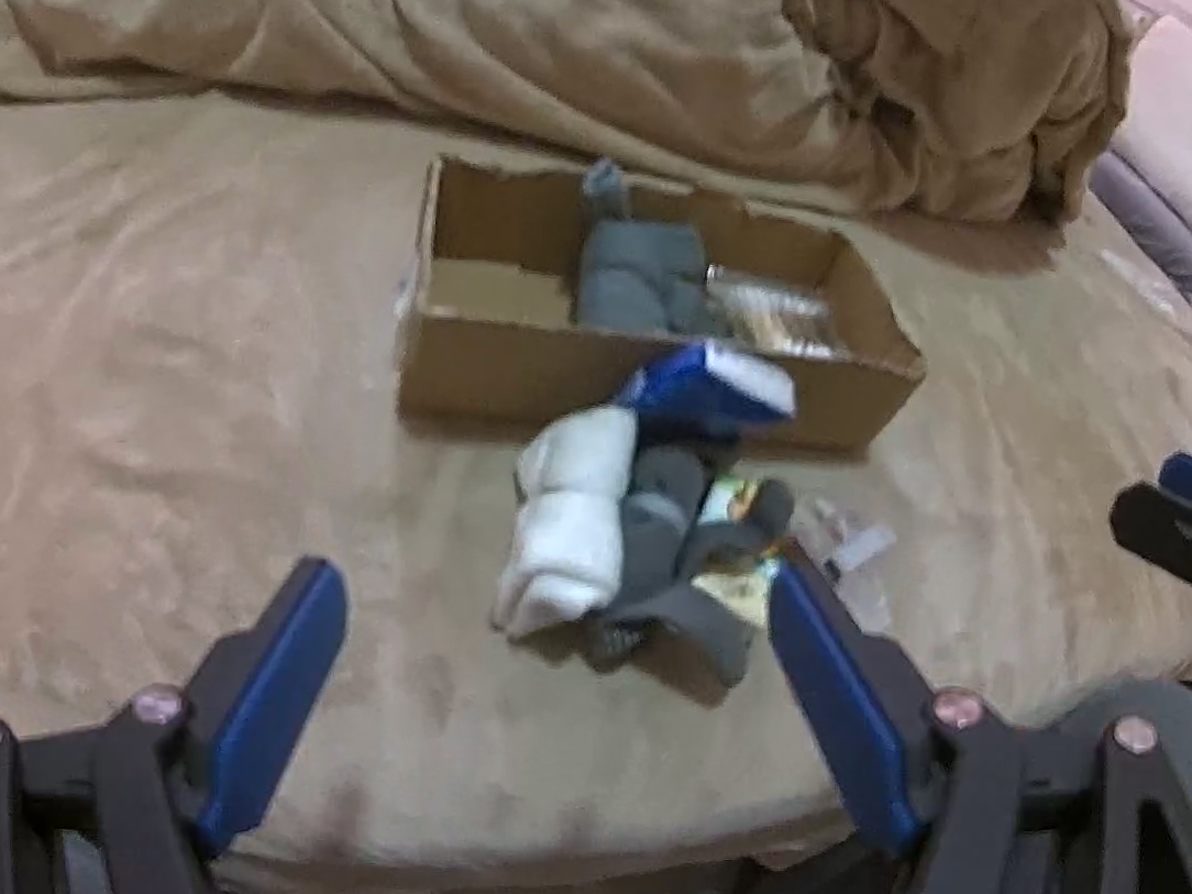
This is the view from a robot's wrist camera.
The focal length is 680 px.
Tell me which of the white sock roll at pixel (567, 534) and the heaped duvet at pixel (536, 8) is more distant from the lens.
the heaped duvet

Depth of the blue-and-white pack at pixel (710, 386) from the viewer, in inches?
10.1 inches

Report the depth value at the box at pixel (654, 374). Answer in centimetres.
27.5 centimetres

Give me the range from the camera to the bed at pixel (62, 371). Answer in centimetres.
27.6 centimetres

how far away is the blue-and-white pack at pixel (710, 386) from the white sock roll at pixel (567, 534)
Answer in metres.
0.079 metres

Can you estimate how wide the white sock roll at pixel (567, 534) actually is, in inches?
1.6 inches

